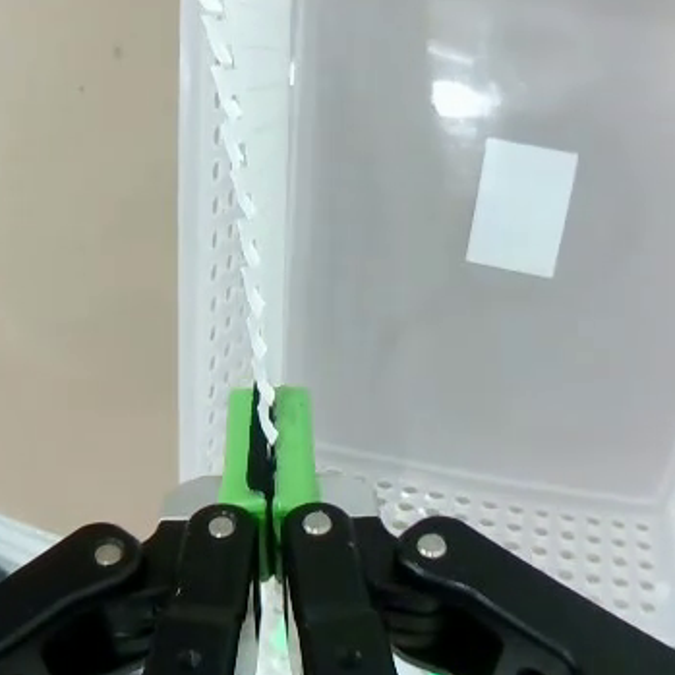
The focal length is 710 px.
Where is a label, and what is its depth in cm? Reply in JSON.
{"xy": [521, 205], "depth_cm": 25.9}
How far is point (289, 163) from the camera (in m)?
0.267
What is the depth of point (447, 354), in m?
0.286
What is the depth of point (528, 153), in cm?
25.3
